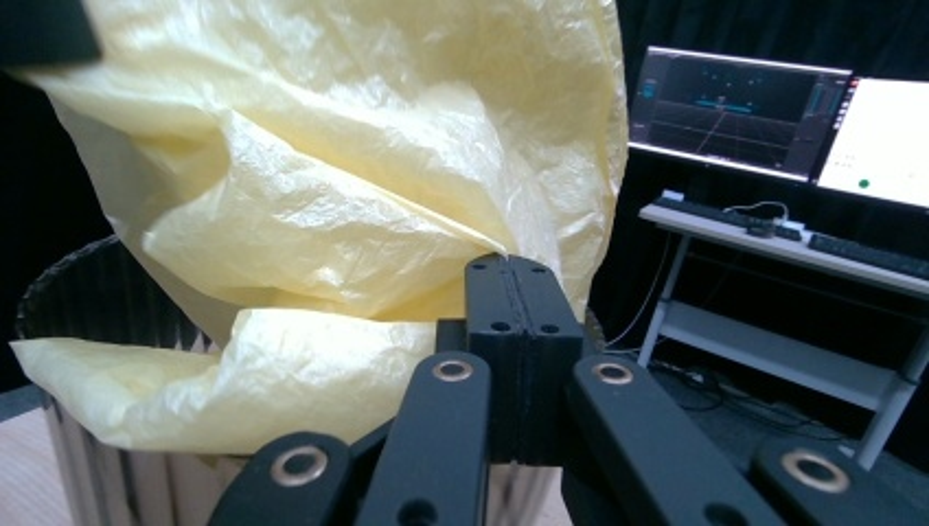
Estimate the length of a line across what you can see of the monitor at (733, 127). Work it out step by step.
Actual size ~ 33.3 cm
Endpoints: (726, 165), (746, 60)
Size in the image = sqrt((746 - 726)**2 + (165 - 60)**2) = 107 px
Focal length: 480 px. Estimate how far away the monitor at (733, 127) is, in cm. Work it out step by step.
Distance = focal length * actual size / size in the image = 480 * 33.3 / 107 = 149.4 cm
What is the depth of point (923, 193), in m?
1.364
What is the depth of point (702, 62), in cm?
156.3
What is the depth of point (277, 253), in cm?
11.3
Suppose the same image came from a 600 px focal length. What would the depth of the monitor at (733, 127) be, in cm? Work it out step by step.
Distance = focal length * actual size / size in the image = 600 * 33.3 / 107 = 186.7 cm
